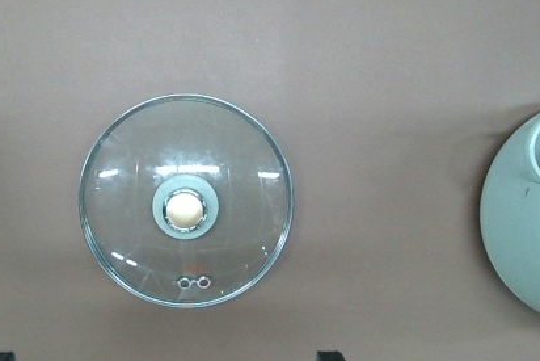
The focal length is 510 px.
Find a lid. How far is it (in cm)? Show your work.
Position in the image: (185, 191)
Endpoints: (79, 200), (291, 200)
Apparent size = 291 - 79 = 212 px
True size ≈ 23.8 cm
Distance from the camera = focal length * true size / apparent size = 510 * 23.8 / 212 = 57.3 cm
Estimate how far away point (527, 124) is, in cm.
52.6
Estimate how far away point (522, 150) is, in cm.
48.8
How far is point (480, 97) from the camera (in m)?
0.561
